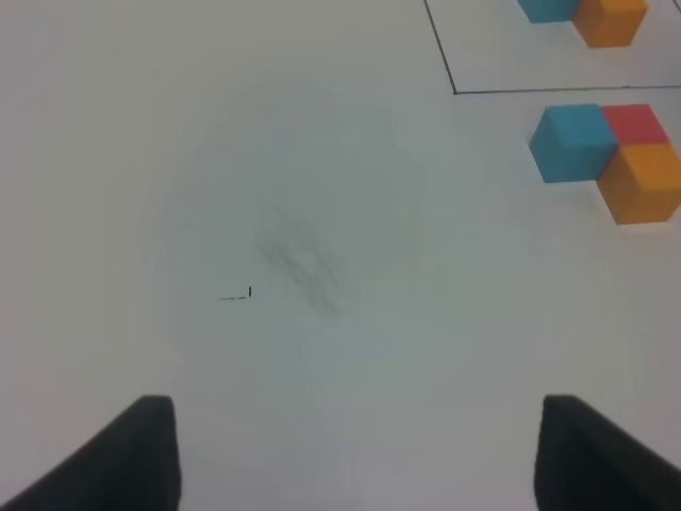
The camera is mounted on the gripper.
Tell me the width of the matte cyan-blue cube seen at [572, 144] in the real world.

~6.0 cm

depth from camera for the red cube seen at [634, 125]

~44.5 cm

Checking: how far is the orange cube seen at [607, 23] from my camera right now?

~53.4 cm

What's the 3D distance the orange cube seen at [607, 23] to the matte cyan-blue cube seen at [572, 144]?

~16.4 cm

